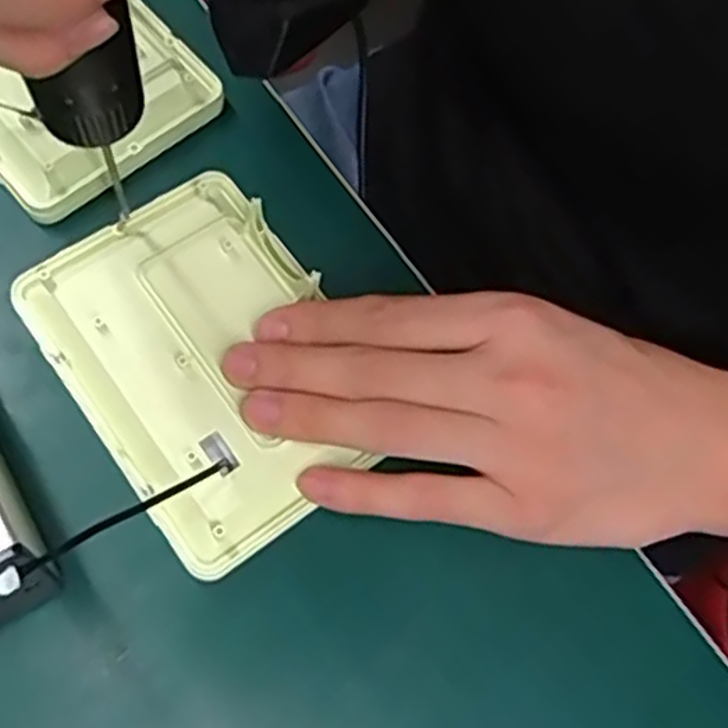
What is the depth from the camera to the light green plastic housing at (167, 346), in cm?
32.0
